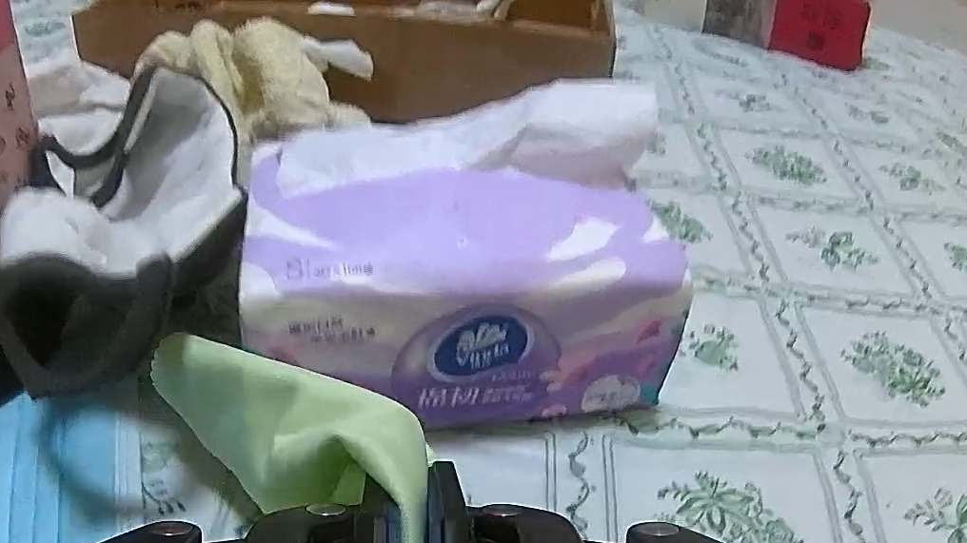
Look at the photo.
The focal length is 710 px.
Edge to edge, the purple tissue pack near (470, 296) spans 8.0 centimeters.
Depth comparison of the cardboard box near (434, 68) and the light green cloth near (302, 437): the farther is the cardboard box.
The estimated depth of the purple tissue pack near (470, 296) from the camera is 19.7 centimeters.
